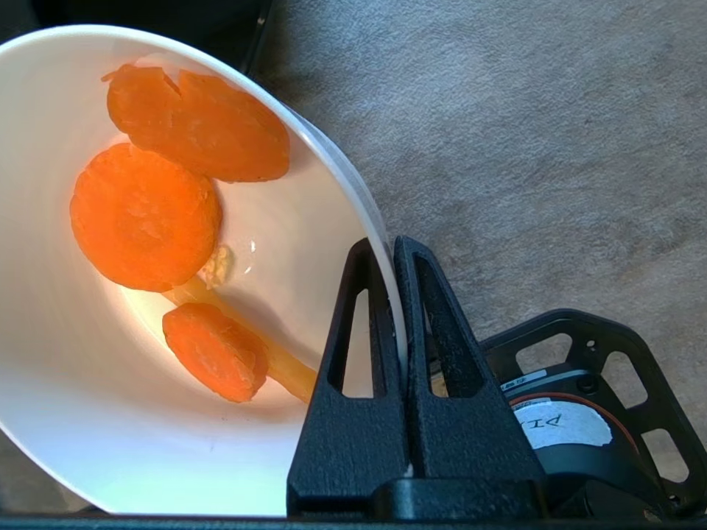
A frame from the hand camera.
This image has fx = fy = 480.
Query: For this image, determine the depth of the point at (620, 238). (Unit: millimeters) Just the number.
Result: 767
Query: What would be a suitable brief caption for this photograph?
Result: Robot gripper grasping a bowl of carrot pieces
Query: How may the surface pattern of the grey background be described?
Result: Mottled, with uneven lighter and darker patches
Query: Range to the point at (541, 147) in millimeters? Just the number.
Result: 757
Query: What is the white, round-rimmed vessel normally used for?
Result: Holding or serving food
